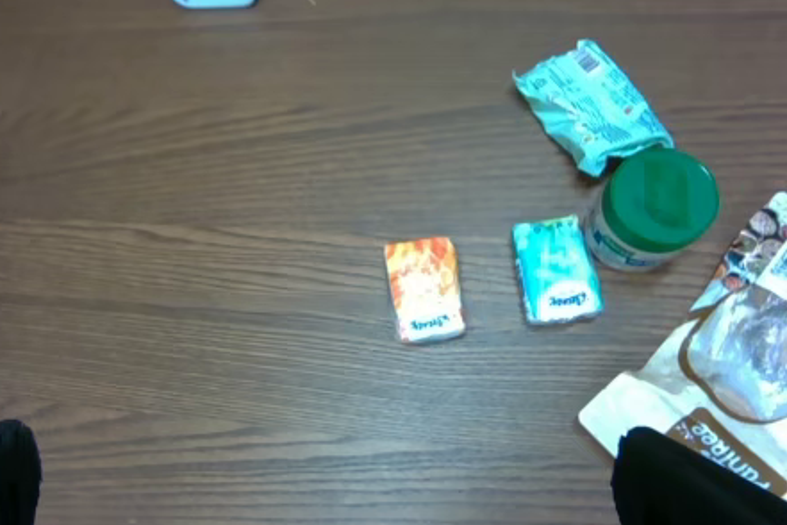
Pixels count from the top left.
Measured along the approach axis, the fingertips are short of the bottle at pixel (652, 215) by 10.6in.
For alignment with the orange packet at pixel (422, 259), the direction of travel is right.
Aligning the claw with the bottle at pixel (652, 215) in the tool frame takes 7.7in right and 2.5in down.
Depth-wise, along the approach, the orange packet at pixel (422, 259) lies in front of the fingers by 12.7in.
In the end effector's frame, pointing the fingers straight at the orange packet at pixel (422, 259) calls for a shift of 2.4in right and 4.9in down.
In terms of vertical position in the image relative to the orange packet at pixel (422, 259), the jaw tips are further down.
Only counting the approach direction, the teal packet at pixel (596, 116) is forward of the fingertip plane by 14.9in.
